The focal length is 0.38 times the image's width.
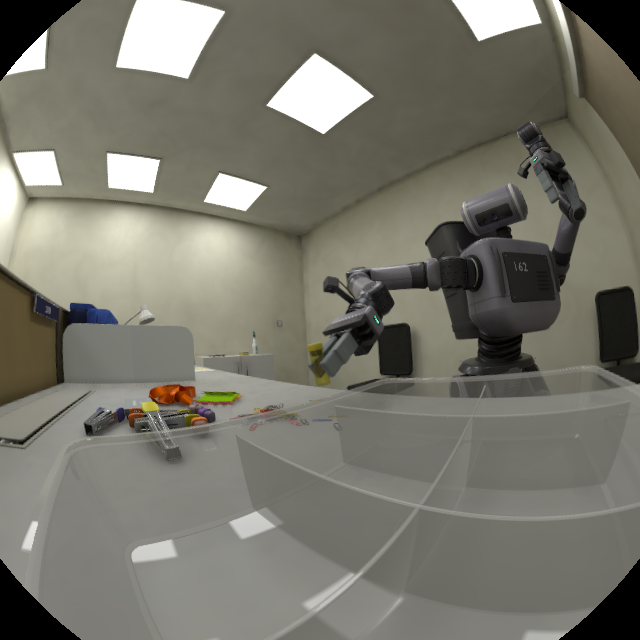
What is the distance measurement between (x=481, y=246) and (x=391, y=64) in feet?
4.983

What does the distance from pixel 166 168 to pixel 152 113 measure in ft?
2.333

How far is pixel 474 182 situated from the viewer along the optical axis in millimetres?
1647

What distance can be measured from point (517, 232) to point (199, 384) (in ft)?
7.568

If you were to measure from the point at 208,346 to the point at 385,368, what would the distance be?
6.392ft

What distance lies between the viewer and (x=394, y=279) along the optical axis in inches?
27.09

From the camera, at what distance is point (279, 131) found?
1.555 m

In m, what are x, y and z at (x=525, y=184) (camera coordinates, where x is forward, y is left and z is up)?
(1.274, -1.745, 1.151)

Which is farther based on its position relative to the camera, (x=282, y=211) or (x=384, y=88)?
(x=282, y=211)

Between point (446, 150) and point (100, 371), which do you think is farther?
point (446, 150)

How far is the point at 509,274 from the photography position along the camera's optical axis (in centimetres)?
52.6

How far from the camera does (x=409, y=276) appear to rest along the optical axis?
0.666 m

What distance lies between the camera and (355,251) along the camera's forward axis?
2793mm

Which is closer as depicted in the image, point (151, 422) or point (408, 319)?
point (151, 422)

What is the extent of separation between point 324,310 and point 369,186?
1.678m

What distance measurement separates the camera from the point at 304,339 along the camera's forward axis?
3.441m

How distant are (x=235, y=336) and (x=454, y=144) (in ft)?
10.430

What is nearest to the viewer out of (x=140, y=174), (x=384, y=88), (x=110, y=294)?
(x=384, y=88)

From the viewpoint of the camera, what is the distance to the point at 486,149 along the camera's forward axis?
148.3cm

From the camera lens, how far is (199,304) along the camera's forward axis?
8.255 ft

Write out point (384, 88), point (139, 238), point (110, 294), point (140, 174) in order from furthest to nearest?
point (139, 238) → point (110, 294) → point (140, 174) → point (384, 88)

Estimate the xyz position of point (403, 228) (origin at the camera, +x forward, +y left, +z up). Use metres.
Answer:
(2.283, -0.871, 0.954)

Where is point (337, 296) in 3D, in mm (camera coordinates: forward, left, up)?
(3013, -220, 296)
